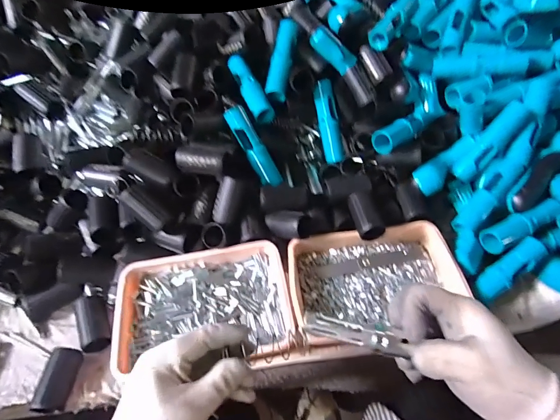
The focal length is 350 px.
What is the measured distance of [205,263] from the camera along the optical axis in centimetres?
46.3

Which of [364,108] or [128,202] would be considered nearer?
[128,202]

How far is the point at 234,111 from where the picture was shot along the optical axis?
0.48 meters

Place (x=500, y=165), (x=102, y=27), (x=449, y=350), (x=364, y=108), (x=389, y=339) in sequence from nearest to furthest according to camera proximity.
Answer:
1. (x=449, y=350)
2. (x=389, y=339)
3. (x=500, y=165)
4. (x=364, y=108)
5. (x=102, y=27)

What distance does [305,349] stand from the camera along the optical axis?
0.40 metres

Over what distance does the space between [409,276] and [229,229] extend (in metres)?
0.24

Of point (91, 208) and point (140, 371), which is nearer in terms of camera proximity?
point (140, 371)

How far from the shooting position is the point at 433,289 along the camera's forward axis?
29.1 centimetres

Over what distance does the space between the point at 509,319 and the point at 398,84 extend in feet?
1.18

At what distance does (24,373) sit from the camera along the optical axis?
0.41 metres

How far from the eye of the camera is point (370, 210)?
1.461 ft

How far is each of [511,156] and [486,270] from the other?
0.17m

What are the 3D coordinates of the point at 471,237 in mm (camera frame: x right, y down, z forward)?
(248, 35, 454)

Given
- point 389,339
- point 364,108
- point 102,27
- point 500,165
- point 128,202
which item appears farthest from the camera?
point 102,27

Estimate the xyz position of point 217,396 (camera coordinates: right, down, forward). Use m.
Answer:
(-0.047, 0.141, 0.266)

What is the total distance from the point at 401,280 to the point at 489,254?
11.1 cm

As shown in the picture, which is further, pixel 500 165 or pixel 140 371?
pixel 500 165

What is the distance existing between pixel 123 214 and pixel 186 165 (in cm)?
10.3

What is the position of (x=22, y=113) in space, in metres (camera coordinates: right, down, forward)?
(-0.432, -0.162, 0.588)

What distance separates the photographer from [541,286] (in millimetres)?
451

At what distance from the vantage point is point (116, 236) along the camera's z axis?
453mm

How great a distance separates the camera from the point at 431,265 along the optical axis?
471mm

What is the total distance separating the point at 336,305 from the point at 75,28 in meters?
0.63
